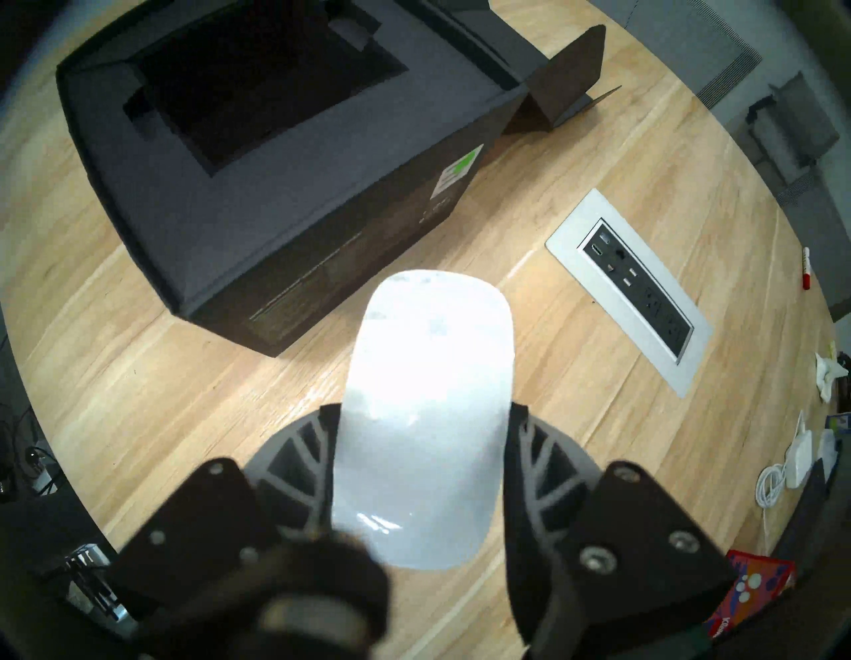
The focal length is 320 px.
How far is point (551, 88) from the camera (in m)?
0.217
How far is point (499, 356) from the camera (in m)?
0.111
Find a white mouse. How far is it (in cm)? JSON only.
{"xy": [428, 396], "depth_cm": 10.6}
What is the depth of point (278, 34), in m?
0.193
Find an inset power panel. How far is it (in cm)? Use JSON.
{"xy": [630, 294], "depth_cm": 34.9}
